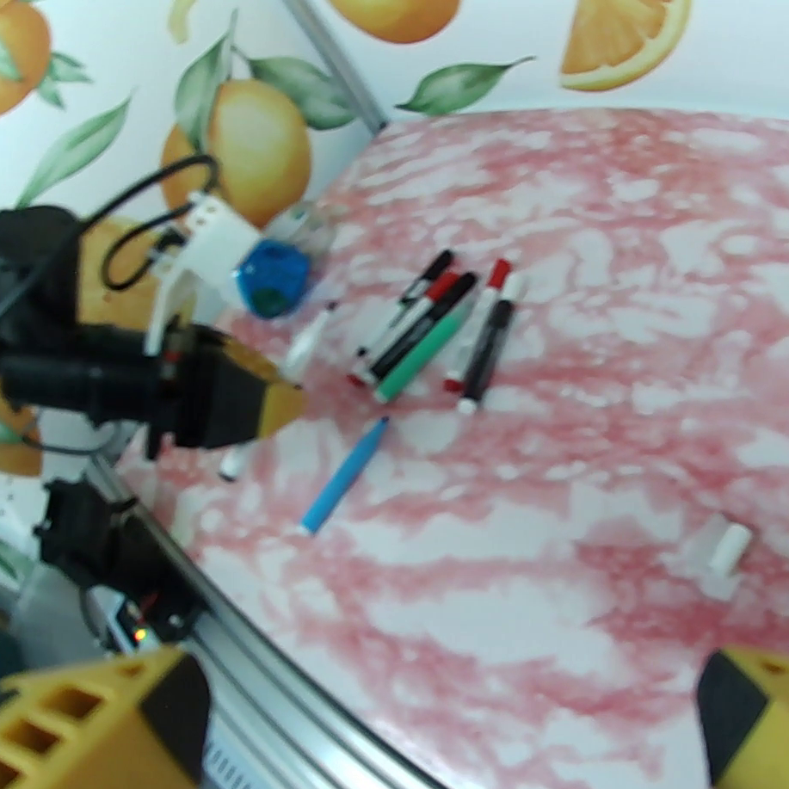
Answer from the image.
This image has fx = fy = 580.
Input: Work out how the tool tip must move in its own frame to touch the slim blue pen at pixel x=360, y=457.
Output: Left by 3.2 inches, down by 6.5 inches and forward by 13.7 inches
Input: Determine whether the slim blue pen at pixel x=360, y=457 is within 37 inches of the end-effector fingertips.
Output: Yes
